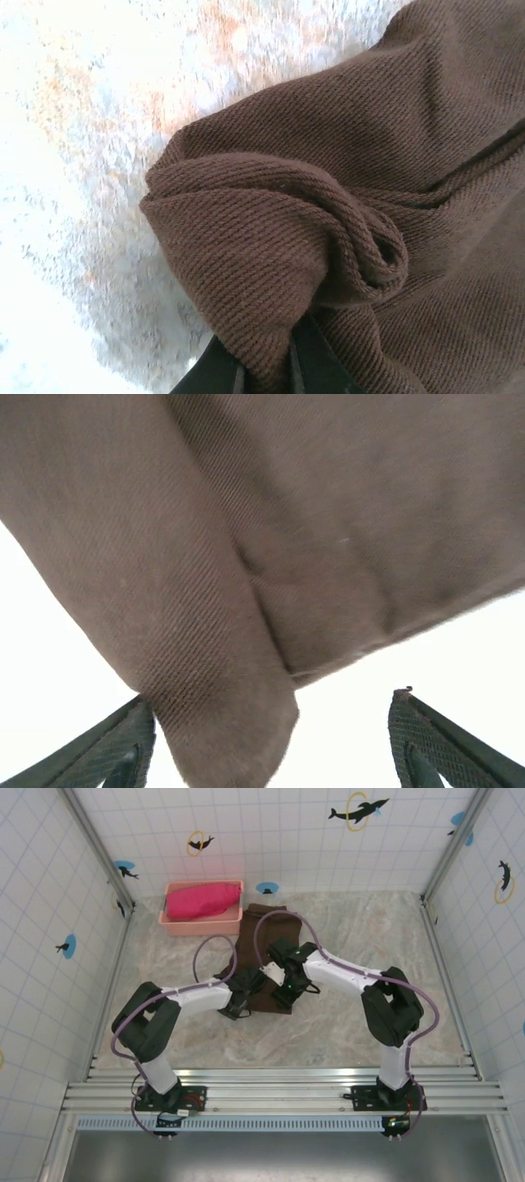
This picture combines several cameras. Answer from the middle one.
If the gripper were to line up with the pants seen at (230, 738), would it shift left or right?
left
